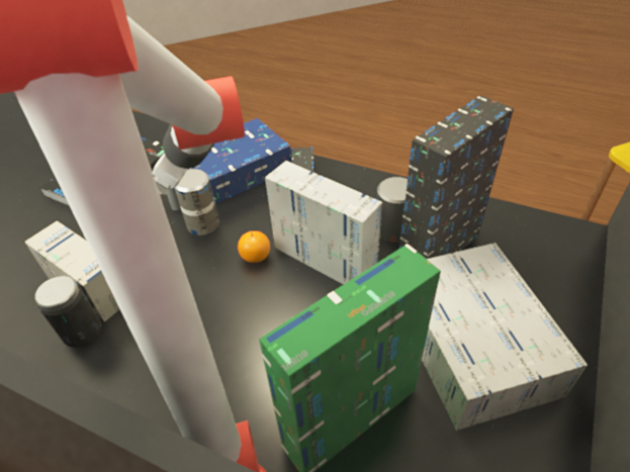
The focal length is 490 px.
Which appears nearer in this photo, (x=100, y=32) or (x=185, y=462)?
(x=100, y=32)

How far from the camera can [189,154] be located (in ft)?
1.940

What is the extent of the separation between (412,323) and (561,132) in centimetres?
241.0

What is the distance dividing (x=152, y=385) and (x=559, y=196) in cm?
204.3

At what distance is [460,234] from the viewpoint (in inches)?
34.96

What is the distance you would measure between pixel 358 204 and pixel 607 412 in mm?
446

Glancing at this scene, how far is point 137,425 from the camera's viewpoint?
29.6 cm

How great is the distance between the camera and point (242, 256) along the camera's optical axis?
35.99 inches

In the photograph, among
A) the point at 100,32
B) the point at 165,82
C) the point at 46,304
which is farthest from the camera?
the point at 46,304

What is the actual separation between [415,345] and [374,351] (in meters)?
0.094

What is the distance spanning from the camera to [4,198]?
1103mm

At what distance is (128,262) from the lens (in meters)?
0.307

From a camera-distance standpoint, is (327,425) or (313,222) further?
(313,222)

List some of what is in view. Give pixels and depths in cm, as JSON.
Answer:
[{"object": "jar", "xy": [68, 311], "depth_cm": 75.4}, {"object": "can", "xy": [197, 202], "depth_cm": 93.0}, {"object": "box", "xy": [324, 222], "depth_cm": 81.3}]

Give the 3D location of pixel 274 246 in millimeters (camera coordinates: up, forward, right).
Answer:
(-20, 965, -79)

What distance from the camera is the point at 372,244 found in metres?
0.824

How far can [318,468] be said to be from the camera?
0.662m

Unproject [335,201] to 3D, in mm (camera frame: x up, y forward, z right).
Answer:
(55, 787, 32)
